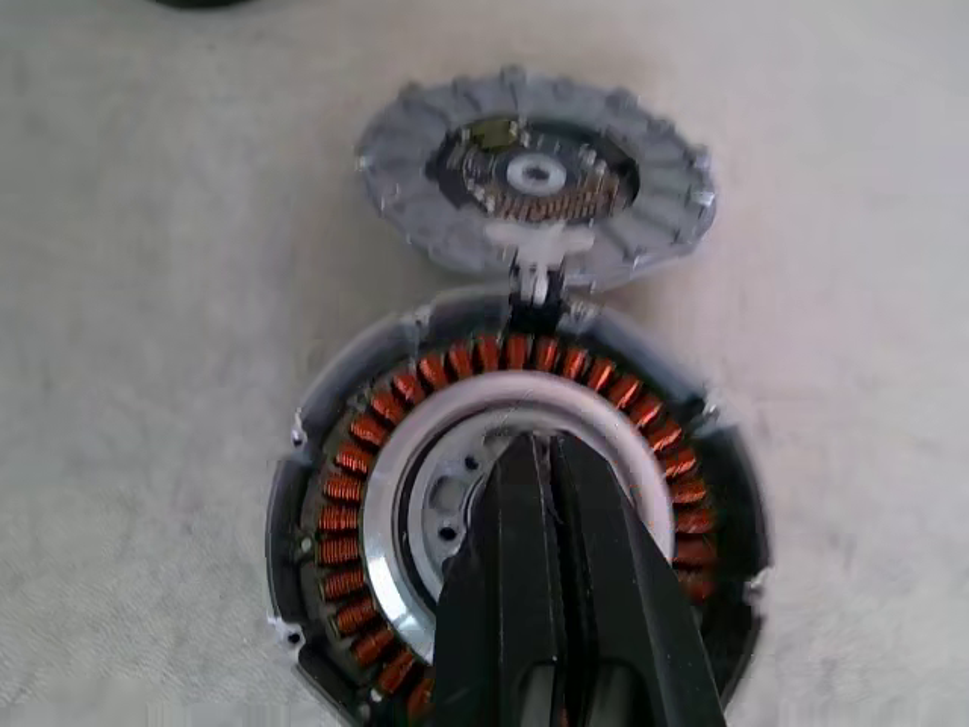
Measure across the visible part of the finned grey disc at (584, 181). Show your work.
Real span ≈ 8.8 cm
Opposite edges: (358, 154), (715, 197)
Apparent span = sqrt((715 - 358)^2 + (197 - 154)^2) = 360 px
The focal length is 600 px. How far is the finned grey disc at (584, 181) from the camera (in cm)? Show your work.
Distance from the camera = focal length * real span / apparent span = 600 * 8.8 / 360 = 14.7 cm
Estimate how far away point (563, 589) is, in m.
0.07
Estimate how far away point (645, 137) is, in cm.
16.5
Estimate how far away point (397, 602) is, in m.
0.10
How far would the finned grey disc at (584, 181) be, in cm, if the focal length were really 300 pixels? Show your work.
Distance from the camera = focal length * real span / apparent span = 300 * 8.8 / 360 = 7.3 cm
